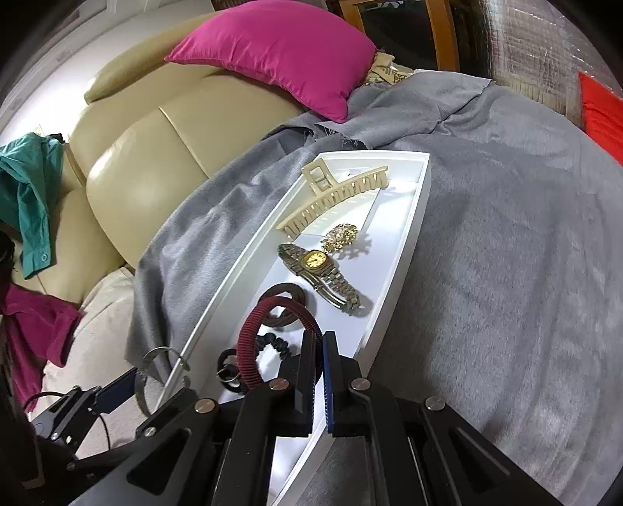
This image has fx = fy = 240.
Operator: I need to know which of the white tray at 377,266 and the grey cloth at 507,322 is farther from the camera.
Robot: the white tray
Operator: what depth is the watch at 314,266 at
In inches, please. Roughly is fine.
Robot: 8 inches or so.
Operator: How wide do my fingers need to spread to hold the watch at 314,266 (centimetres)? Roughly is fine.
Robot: Roughly 3 centimetres.
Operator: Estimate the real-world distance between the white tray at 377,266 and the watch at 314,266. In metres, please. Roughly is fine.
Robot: Somewhere around 0.05 metres.
